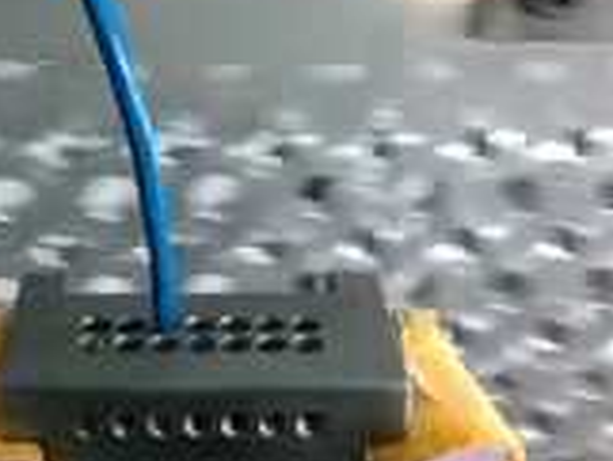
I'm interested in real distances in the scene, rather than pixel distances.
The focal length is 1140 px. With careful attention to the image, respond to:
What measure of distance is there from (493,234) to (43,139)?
0.295ft

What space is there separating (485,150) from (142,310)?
11.8 centimetres

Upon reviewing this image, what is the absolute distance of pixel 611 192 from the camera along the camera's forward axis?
235 millimetres

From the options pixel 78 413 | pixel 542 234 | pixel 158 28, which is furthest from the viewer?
pixel 542 234

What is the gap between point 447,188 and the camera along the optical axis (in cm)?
22.7

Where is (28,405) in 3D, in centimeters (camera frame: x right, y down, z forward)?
(-2.7, 1.7, 11.1)

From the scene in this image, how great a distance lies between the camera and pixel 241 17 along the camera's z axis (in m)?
0.207

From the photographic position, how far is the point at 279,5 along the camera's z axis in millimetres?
208

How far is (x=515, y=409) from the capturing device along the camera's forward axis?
24.5 centimetres

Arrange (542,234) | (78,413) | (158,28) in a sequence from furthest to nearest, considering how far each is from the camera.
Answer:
(542,234)
(158,28)
(78,413)

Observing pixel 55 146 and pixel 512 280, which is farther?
pixel 512 280

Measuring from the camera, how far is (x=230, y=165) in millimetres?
215

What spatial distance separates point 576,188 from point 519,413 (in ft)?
0.160

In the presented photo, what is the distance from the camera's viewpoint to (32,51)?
0.658ft

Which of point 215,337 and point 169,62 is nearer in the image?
point 215,337

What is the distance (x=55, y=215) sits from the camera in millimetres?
211

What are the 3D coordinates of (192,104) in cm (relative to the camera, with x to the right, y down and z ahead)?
(-2.1, -2.3, 21.0)

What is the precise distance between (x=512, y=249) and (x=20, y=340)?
136mm

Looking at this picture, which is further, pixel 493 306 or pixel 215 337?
pixel 493 306

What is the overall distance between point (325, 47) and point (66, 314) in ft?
0.344

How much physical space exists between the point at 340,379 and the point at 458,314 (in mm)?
125

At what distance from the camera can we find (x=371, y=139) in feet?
0.721

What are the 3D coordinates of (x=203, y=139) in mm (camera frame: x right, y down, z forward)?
(-19, -17, 213)
